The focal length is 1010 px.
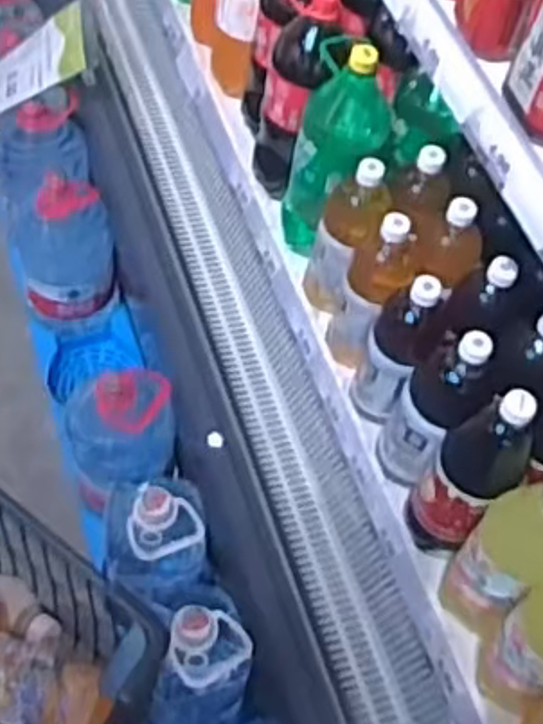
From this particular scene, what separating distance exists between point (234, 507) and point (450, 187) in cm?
50.4

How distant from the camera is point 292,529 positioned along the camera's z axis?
128.2 cm

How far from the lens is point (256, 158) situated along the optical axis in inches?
56.10

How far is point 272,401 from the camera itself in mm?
1356

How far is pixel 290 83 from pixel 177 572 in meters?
0.648

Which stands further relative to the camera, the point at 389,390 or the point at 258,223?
the point at 258,223

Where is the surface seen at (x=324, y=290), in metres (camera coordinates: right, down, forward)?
(0.067, -0.092, 1.295)

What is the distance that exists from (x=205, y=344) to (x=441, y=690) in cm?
58.6

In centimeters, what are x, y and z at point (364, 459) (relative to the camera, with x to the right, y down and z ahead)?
(11.1, 11.6, 122.9)

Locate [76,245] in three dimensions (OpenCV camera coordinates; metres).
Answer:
(-0.308, -0.184, 1.576)

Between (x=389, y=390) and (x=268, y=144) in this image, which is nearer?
(x=389, y=390)

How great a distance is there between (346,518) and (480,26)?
1.915ft

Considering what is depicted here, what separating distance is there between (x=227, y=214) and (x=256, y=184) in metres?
0.089

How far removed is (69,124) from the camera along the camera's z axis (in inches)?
62.94

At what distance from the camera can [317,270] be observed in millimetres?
1308

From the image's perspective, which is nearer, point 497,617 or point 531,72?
point 531,72

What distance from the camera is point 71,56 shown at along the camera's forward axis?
1.531 meters

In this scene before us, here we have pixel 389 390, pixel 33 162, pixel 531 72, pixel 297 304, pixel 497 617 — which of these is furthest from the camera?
pixel 33 162

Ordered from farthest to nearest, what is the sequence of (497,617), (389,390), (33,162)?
(33,162), (389,390), (497,617)

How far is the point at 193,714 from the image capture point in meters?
1.351

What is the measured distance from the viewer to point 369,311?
1209 millimetres

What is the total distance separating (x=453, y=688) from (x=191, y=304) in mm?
667

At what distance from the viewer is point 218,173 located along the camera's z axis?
5.014ft
